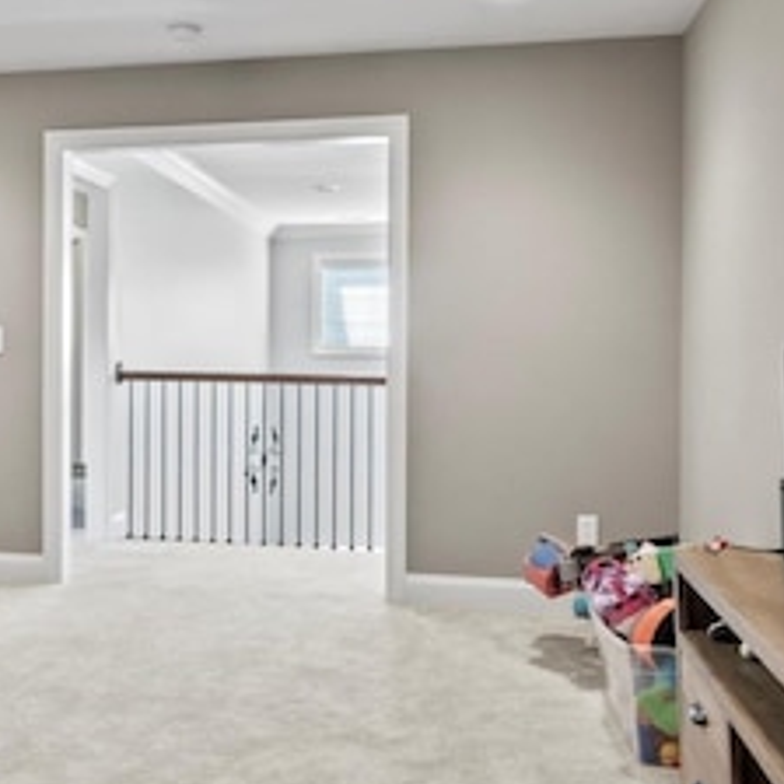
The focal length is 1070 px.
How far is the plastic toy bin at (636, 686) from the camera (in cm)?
269.7
